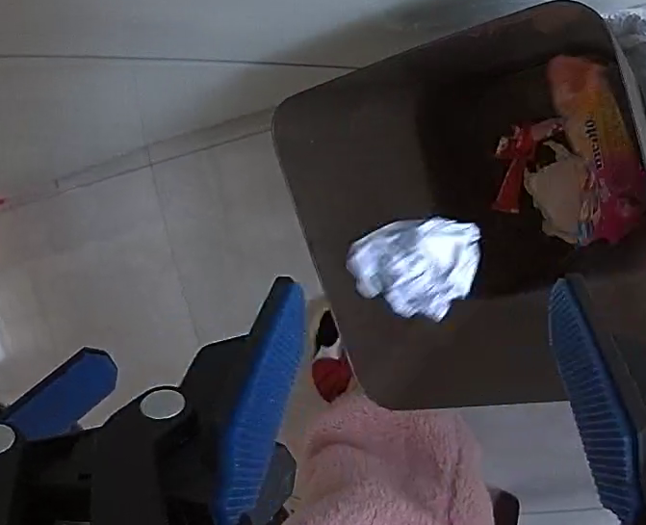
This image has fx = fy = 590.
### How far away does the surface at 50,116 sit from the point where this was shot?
0.376 m

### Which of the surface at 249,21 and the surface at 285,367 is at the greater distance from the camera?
The surface at 249,21

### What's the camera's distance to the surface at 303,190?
0.339 m

